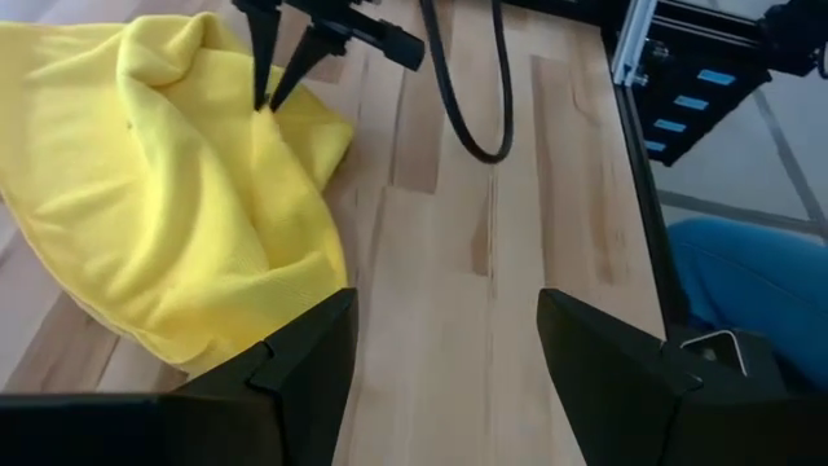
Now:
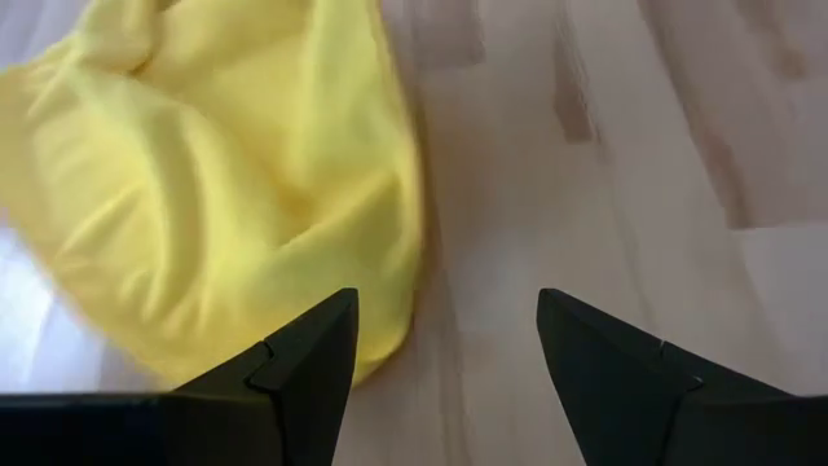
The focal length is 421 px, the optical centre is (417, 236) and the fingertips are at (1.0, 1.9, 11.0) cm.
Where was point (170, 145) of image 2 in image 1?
[186, 168]
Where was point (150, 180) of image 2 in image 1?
[156, 187]
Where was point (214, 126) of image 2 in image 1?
[223, 168]
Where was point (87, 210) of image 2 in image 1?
[72, 183]
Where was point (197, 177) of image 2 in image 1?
[198, 201]
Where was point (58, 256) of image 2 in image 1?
[30, 216]
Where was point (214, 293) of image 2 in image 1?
[182, 294]
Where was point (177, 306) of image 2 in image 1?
[140, 295]
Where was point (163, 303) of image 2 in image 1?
[128, 289]
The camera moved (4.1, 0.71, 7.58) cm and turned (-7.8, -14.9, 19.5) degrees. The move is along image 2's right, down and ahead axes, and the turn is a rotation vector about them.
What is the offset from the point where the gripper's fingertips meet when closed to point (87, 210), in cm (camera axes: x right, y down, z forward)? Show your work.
Same point in image 1: (72, 183)
Lens distortion: small
With the camera's turn undone = (72, 183) rotated by (7.8, 14.9, -19.5) degrees = (216, 223)
Disparity in x = 216 - 87 = 129 px
Pixels from centre = 216 - 417 = -201 px
Depth = (focal length * move right - pixels from centre * move ahead) / disparity = (421 * 4.1 - (-201) * 7.58) / 129 = (1726.1 - (-1523.58)) / 129 = 3249.68 / 129 = 25.2 cm
Right of the camera: about -20.1 cm
Down from the camera: about -1.6 cm
Offset = (right, down, depth) - fingertips = (-20.1, -1.6, 25.2) - (1.0, 1.9, 11.0) = (-21.1, -3.5, 14.2) cm
Is that point where the fingertips would close? no
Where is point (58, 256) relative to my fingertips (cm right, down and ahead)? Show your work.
Same point in image 1: (30, 216)
Lens distortion: small
With the camera's turn undone = (30, 216) rotated by (7.8, 14.9, -19.5) degrees = (199, 259)
Disparity in x = 199 - 58 = 141 px
Pixels from centre = 199 - 417 = -218 px
Depth = (focal length * move right - pixels from centre * move ahead) / disparity = (421 * 4.1 - (-218) * 7.58) / 141 = (1726.1 - (-1652.44)) / 141 = 3378.54 / 141 = 24.0 cm
Right of the camera: about -20.8 cm
Down from the camera: about 1.2 cm
Offset = (right, down, depth) - fingertips = (-20.8, 1.2, 24.0) - (1.0, 1.9, 11.0) = (-21.8, -0.7, 13.0) cm
Is that point where the fingertips would close? no
